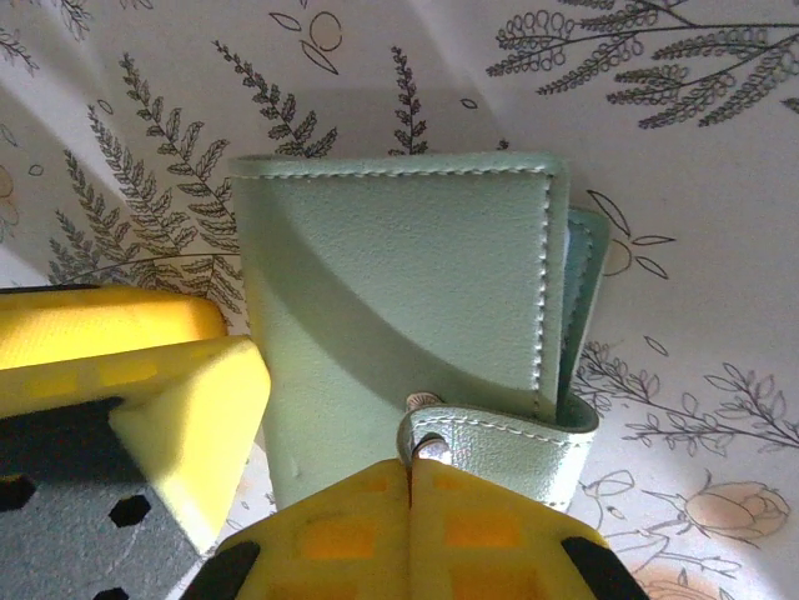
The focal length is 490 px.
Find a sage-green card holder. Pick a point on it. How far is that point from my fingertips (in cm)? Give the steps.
Where the fingertips would meet: pixel (409, 485), depth ≈ 9.3 cm
Sage-green card holder: pixel (406, 275), depth ≈ 9.7 cm
Forward = object depth − fingertip depth = 9.7 − 9.3 = 0.4 cm
Right of the fingertips ≈ -0.1 cm
Down from the fingertips ≈ -4.0 cm
Straight-line distance = √(forward² + right² + down²) = √(0.4² + (-0.1)² + (-4.0)²) = 4.0 cm
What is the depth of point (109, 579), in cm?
8.1
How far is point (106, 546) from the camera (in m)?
0.080
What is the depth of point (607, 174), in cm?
9.1
